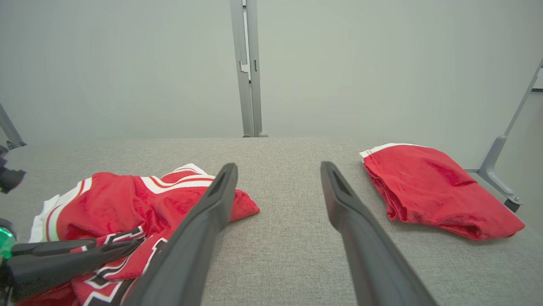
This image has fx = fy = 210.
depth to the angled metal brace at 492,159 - 84.1cm
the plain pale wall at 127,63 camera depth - 70.9cm
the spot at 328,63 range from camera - 70.3cm
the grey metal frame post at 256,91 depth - 75.6cm
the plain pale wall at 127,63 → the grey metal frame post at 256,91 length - 45.4cm
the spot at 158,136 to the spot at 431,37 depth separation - 17.9cm
